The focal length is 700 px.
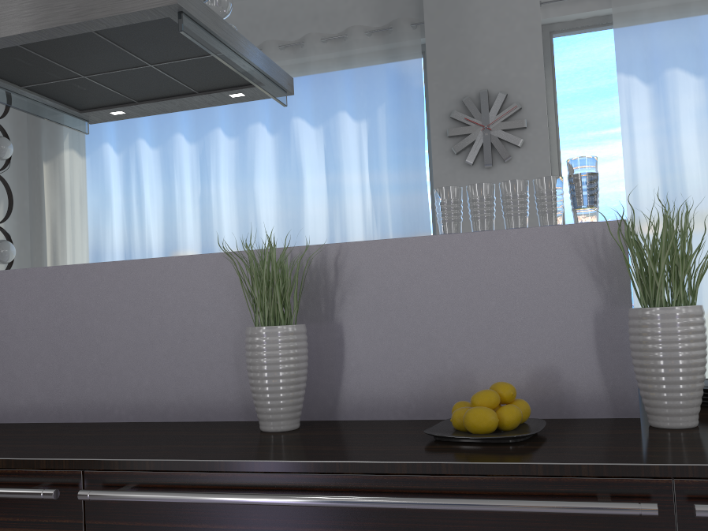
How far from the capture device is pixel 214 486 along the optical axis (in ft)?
4.34

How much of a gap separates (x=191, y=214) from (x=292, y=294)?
3.59 metres

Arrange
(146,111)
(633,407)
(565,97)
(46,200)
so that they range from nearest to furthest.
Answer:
1. (633,407)
2. (146,111)
3. (565,97)
4. (46,200)

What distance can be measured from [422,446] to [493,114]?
3.49 metres

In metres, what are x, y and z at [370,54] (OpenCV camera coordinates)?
(0.12, -1.47, 4.90)

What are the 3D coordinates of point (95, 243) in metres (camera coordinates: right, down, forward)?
(-2.00, -0.17, 5.44)

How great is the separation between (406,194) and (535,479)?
3.67 m

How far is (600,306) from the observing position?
1588 mm

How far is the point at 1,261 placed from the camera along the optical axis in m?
4.50

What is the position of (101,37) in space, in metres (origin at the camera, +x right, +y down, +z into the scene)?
(-0.81, -0.73, 2.25)

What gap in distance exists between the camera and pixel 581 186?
1.63 metres

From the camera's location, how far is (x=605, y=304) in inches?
62.4

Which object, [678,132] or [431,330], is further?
[678,132]

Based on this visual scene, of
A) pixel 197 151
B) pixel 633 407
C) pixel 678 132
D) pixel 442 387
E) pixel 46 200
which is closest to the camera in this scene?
pixel 633 407

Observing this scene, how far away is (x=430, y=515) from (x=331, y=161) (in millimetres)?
3899

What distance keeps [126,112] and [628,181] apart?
3.03 metres

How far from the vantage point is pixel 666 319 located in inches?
54.6

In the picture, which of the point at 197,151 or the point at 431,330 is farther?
the point at 197,151

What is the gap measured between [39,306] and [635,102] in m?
3.75

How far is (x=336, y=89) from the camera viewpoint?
498 cm

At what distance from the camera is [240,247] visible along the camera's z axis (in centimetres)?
506

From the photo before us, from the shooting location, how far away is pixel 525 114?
14.7ft
